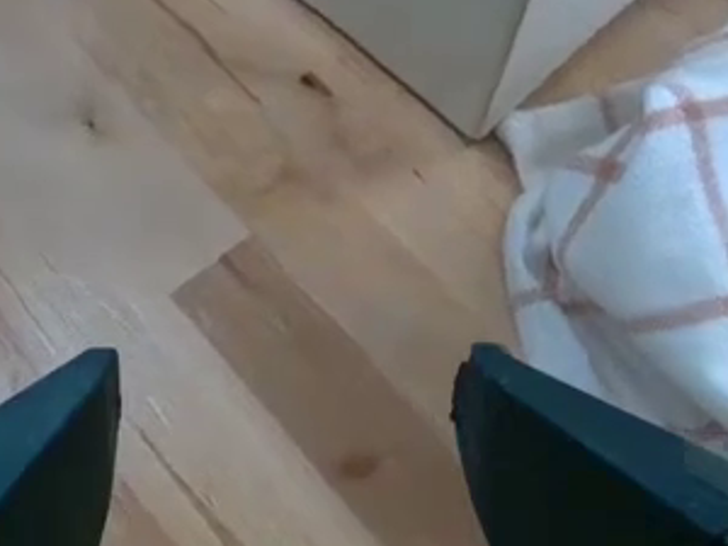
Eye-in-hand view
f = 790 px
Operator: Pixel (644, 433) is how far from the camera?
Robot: 8.3 cm
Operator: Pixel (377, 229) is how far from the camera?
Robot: 33.6 cm
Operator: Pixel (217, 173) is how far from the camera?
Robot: 33.8 cm
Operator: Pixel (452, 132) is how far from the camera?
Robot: 36.0 cm
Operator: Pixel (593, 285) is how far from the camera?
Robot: 26.5 cm
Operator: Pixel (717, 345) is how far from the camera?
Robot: 24.2 cm
